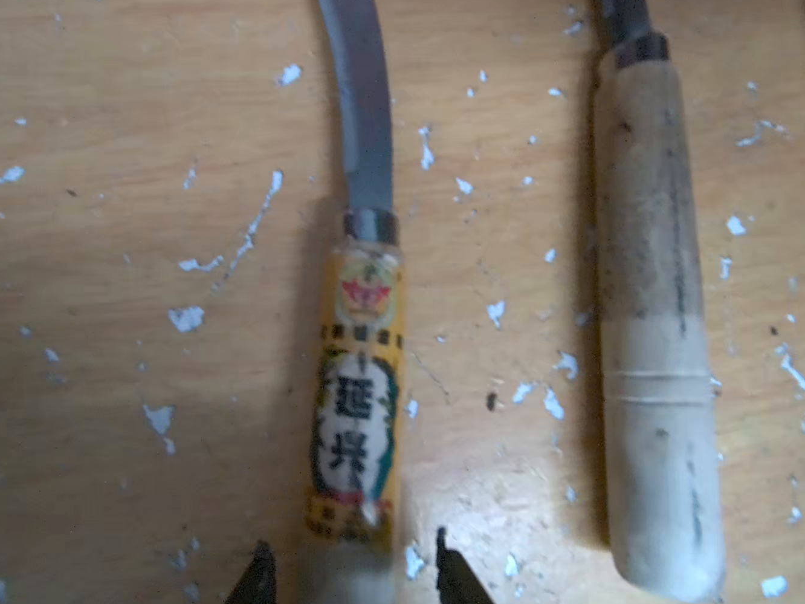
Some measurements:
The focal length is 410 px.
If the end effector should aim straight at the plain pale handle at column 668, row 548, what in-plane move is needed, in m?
Right by 0.075 m, then up by 0.004 m
